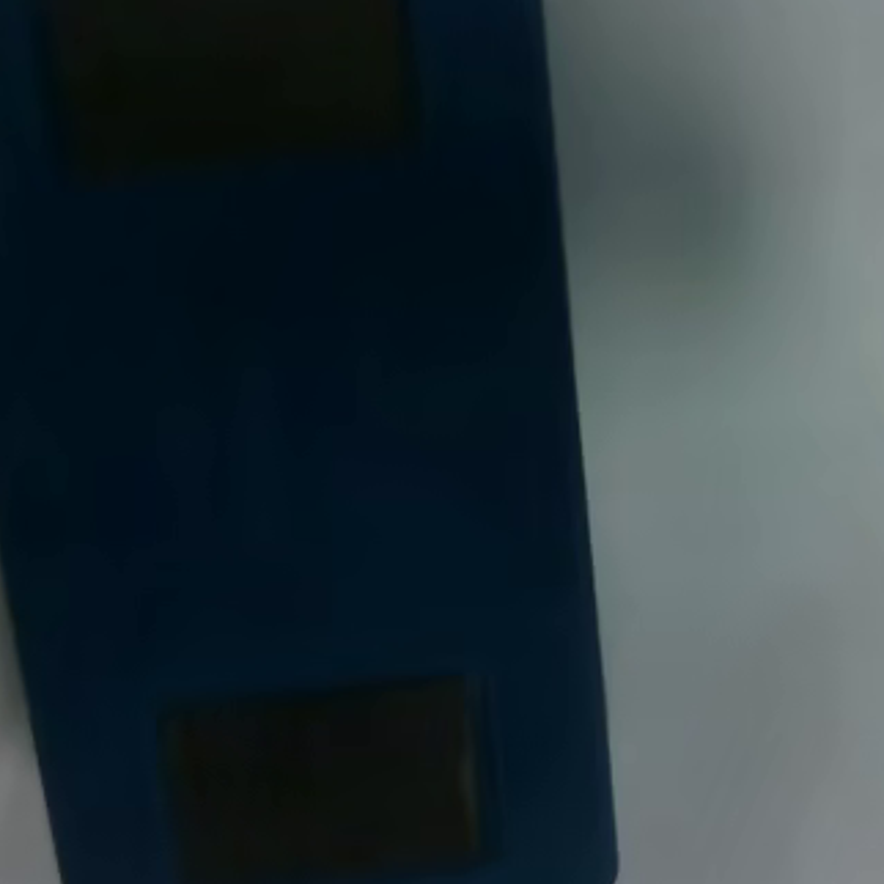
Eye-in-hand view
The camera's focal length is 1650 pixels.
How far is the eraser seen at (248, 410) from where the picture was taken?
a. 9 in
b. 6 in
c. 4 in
b
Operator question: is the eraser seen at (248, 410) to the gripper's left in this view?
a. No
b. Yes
b
